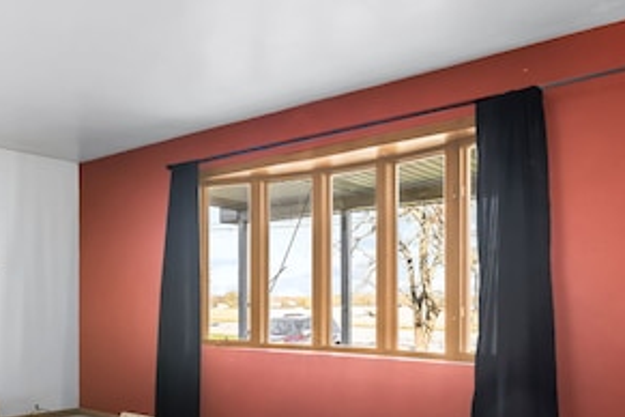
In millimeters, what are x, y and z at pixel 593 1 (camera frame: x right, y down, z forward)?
(1290, -948, 3542)

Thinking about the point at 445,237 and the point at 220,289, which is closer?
the point at 445,237

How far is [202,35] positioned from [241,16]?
304mm

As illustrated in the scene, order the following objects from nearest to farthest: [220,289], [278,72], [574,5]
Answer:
[574,5] < [278,72] < [220,289]

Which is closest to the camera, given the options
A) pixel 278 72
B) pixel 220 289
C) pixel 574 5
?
pixel 574 5

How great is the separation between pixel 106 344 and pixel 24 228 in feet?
4.46

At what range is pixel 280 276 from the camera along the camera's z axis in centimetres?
509

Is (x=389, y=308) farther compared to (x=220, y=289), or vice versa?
(x=220, y=289)

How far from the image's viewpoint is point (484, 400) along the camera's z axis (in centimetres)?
376

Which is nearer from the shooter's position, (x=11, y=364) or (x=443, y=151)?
(x=443, y=151)

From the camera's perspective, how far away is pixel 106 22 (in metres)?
3.33

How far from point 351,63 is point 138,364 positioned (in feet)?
10.7

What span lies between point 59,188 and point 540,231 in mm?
4419

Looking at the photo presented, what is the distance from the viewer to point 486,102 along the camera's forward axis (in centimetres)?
404

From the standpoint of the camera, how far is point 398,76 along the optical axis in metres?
4.42

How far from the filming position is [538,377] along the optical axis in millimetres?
3643

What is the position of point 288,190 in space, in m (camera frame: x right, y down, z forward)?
(-0.21, -0.13, 5.17)

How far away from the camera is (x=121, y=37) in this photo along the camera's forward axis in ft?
11.6

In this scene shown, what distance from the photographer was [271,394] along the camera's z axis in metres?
4.79

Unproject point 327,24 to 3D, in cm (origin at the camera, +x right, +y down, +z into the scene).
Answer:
(5, -92, 356)

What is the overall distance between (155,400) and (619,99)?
3956mm

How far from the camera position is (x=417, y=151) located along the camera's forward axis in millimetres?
4547

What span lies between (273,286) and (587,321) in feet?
7.39
